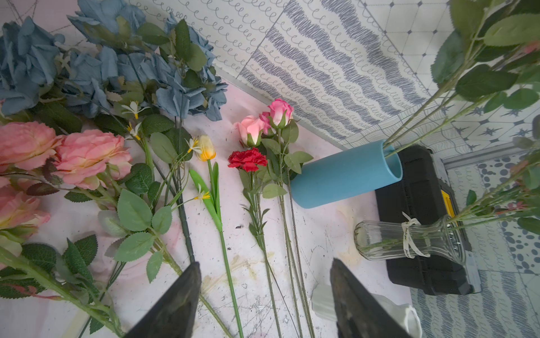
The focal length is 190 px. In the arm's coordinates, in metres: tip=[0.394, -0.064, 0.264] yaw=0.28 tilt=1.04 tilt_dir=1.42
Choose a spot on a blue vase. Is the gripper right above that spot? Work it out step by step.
Blue vase: at (357, 170)
Where the gripper would land: (173, 262)
Offset right in the image ≈ 0.244 m
Offset up in the image ≈ 0.134 m
Image right, in the arm's axes = (cos(yaw), sin(yaw)) = (cos(0.28), sin(0.28)) = (0.961, 0.276)
Image up, in the arm's axes = (-sin(yaw), cos(yaw)) = (-0.276, 0.961)
Move = offset right × image right + offset up × image up = 0.244 × (0.961, 0.276) + 0.134 × (-0.276, 0.961) = (0.198, 0.196) m
New position = tip + move = (0.394, -0.064) + (0.198, 0.196) = (0.592, 0.132) m
Length of the move = √(0.198² + 0.196²) = 0.279 m
Lined up (within 0.02 m)? 0.279 ≥ 0.02, so no
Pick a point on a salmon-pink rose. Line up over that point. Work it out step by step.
Salmon-pink rose: at (89, 150)
Where the gripper would land: (173, 262)
Offset right in the image ≈ -0.114 m
Offset up in the image ≈ 0.106 m
Image right, in the arm's axes = (cos(yaw), sin(yaw)) = (cos(0.28), sin(0.28)) = (0.961, 0.276)
Image up, in the arm's axes = (-sin(yaw), cos(yaw)) = (-0.276, 0.961)
Move = offset right × image right + offset up × image up = -0.114 × (0.961, 0.276) + 0.106 × (-0.276, 0.961) = (-0.139, 0.070) m
New position = tip + move = (0.394, -0.064) + (-0.139, 0.070) = (0.255, 0.006) m
Length of the move = √((-0.139)² + 0.070²) = 0.156 m
Lined up before the move (within 0.02 m)? 0.156 ≥ 0.02, so no
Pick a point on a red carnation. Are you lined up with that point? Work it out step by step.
Red carnation: at (244, 160)
Where the gripper would land: (173, 262)
Offset right in the image ≈ 0.081 m
Offset up in the image ≈ 0.152 m
Image right, in the arm's axes = (cos(yaw), sin(yaw)) = (cos(0.28), sin(0.28)) = (0.961, 0.276)
Image up, in the arm's axes = (-sin(yaw), cos(yaw)) = (-0.276, 0.961)
Move = offset right × image right + offset up × image up = 0.081 × (0.961, 0.276) + 0.152 × (-0.276, 0.961) = (0.036, 0.168) m
New position = tip + move = (0.394, -0.064) + (0.036, 0.168) = (0.430, 0.104) m
Length of the move = √(0.036² + 0.168²) = 0.172 m
Lined up (within 0.02 m)? 0.172 ≥ 0.02, so no
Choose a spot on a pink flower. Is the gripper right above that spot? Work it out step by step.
Pink flower: at (250, 128)
Where the gripper would land: (173, 262)
Offset right in the image ≈ 0.096 m
Offset up in the image ≈ 0.225 m
Image right, in the arm's axes = (cos(yaw), sin(yaw)) = (cos(0.28), sin(0.28)) = (0.961, 0.276)
Image up, in the arm's axes = (-sin(yaw), cos(yaw)) = (-0.276, 0.961)
Move = offset right × image right + offset up × image up = 0.096 × (0.961, 0.276) + 0.225 × (-0.276, 0.961) = (0.030, 0.243) m
New position = tip + move = (0.394, -0.064) + (0.030, 0.243) = (0.424, 0.179) m
Length of the move = √(0.030² + 0.243²) = 0.245 m
Lined up (within 0.02 m)? 0.245 ≥ 0.02, so no
